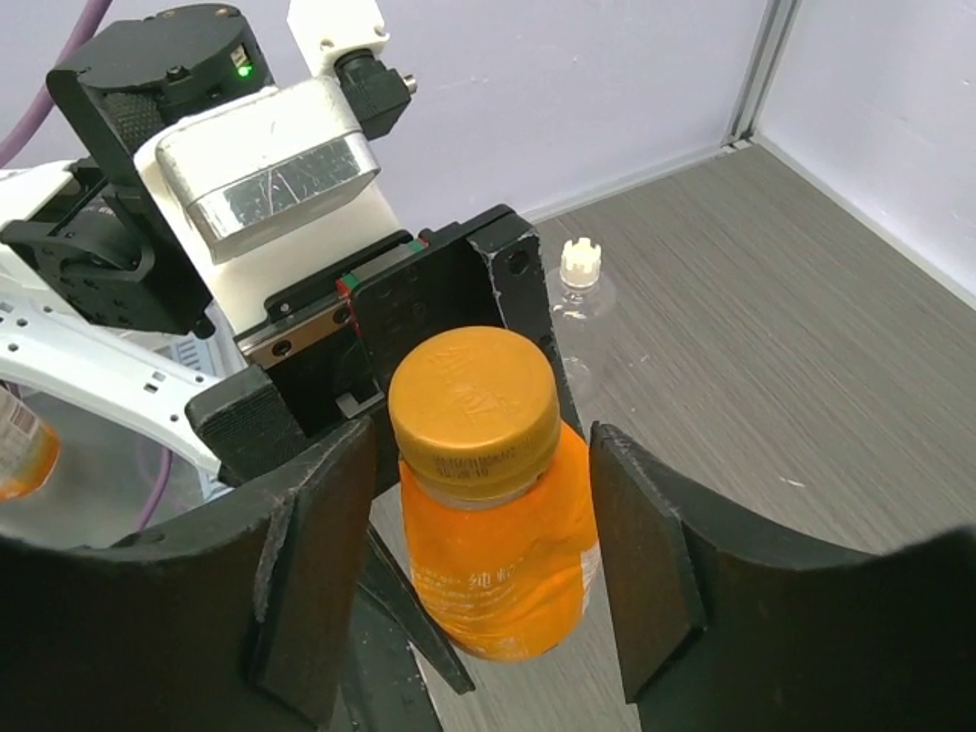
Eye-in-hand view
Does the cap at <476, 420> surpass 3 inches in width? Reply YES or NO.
NO
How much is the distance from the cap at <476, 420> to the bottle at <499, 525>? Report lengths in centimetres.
Around 3.2 centimetres
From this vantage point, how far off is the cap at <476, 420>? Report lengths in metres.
Around 0.121 metres
